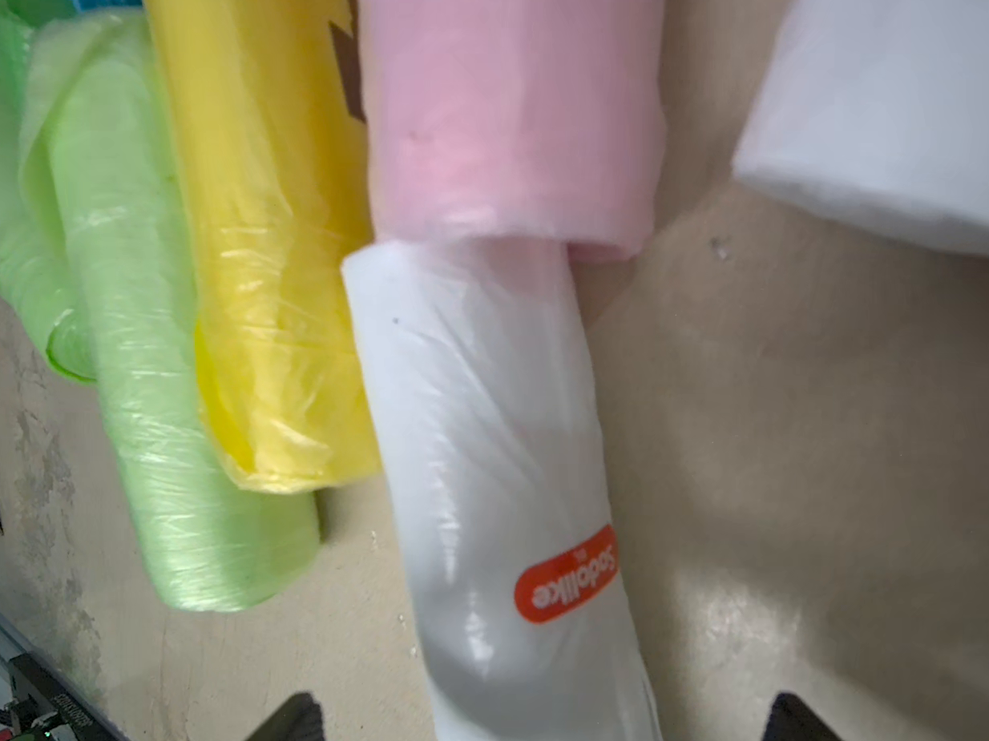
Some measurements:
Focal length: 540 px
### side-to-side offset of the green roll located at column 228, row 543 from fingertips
Left by 90 millimeters

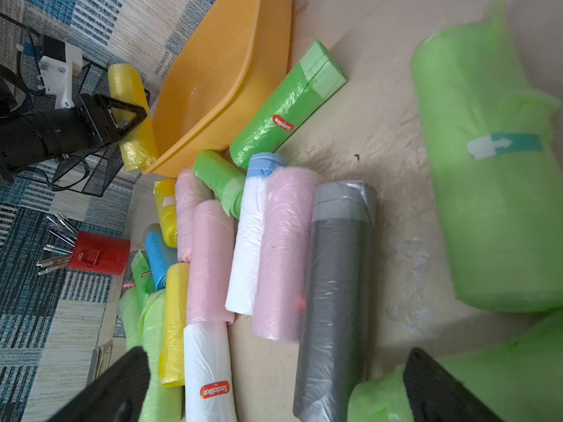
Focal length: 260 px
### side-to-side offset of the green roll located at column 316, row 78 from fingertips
Right by 36 millimeters

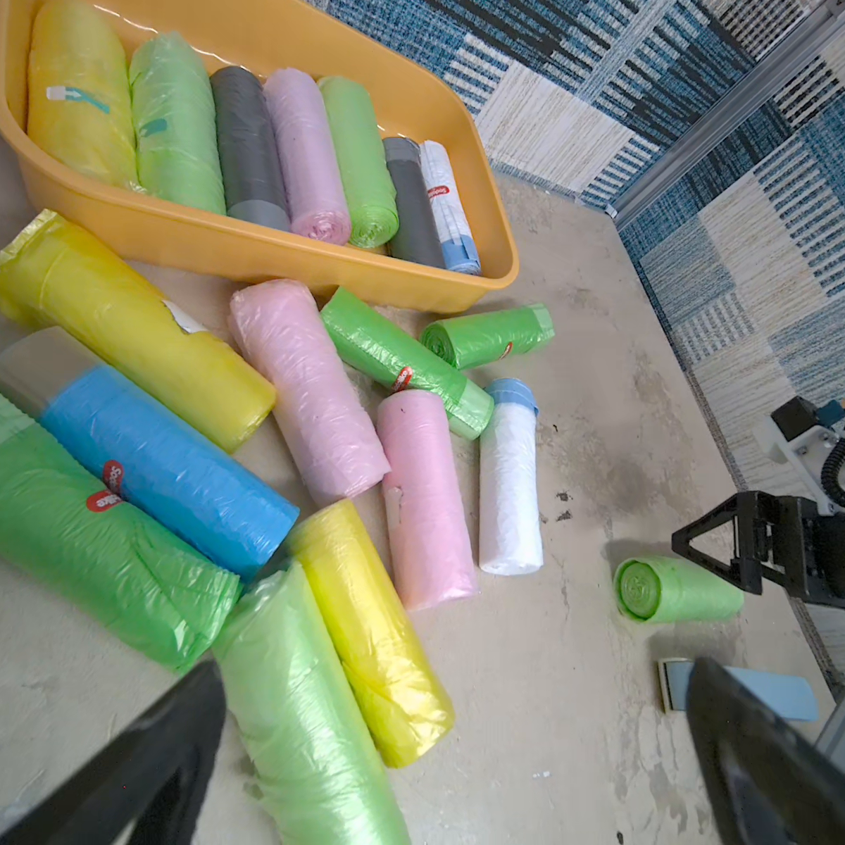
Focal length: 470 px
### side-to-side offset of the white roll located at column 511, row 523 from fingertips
Right by 38 millimeters

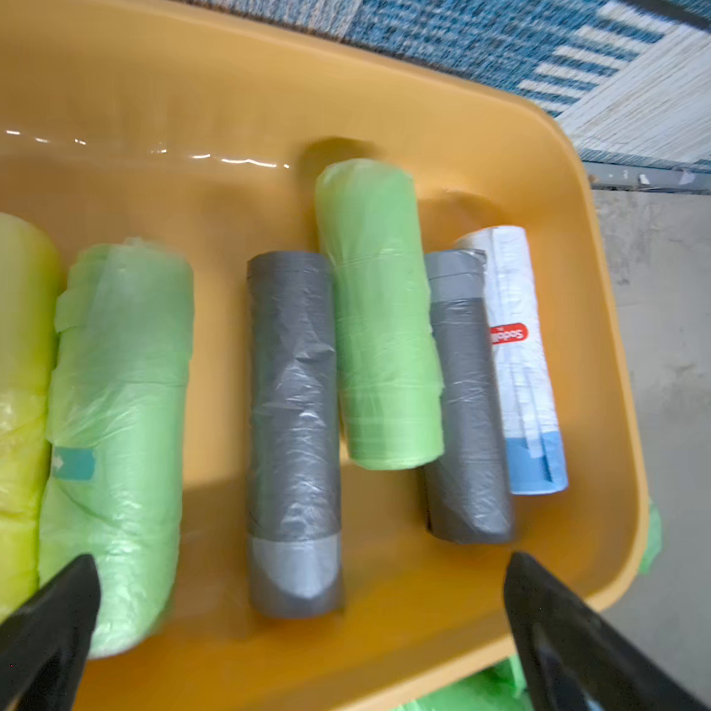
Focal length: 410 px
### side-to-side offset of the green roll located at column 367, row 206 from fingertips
Right by 30 millimeters

